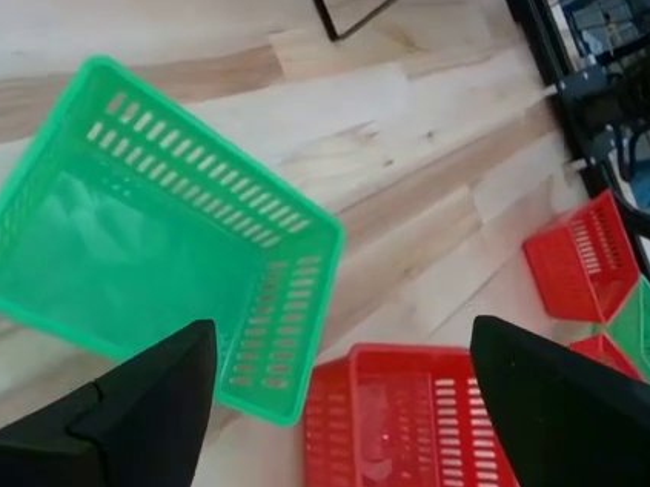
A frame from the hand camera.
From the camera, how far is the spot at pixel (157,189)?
Around 26.9 cm.

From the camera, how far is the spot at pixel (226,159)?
Around 24.4 cm.

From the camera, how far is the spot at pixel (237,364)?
Around 27.3 cm.

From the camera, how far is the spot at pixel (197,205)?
Around 27.7 cm.

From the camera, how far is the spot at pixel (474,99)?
Around 55.2 cm.

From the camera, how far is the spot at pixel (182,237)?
Around 27.5 cm.

